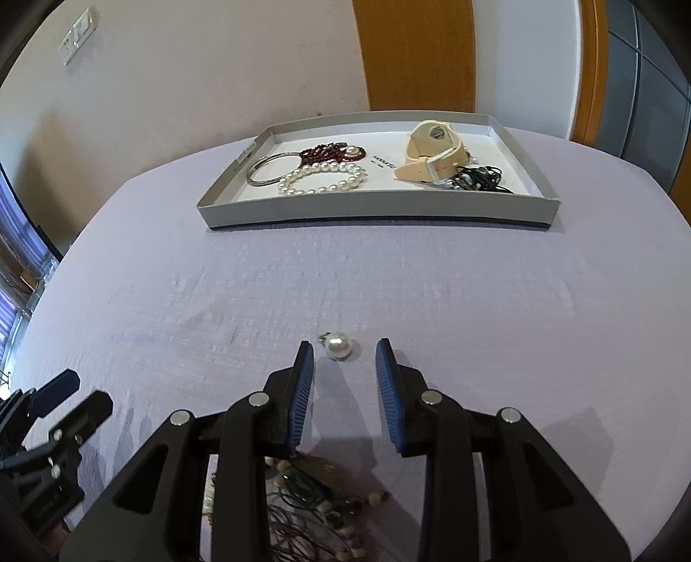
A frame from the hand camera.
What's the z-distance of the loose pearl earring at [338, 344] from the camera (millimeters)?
I'd estimate 130 millimeters.
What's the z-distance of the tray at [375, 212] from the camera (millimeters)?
I'd estimate 185 millimeters.
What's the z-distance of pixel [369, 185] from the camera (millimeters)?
I'd estimate 223 millimeters.
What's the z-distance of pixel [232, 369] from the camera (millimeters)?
I'd estimate 136 millimeters.
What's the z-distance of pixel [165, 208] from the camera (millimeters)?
I'd estimate 287 millimeters.
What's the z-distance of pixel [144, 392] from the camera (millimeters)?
I'd estimate 130 millimeters.
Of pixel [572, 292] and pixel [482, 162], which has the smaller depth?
I'd say pixel [572, 292].
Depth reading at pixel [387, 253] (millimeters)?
Roughly 172 millimeters from the viewpoint.
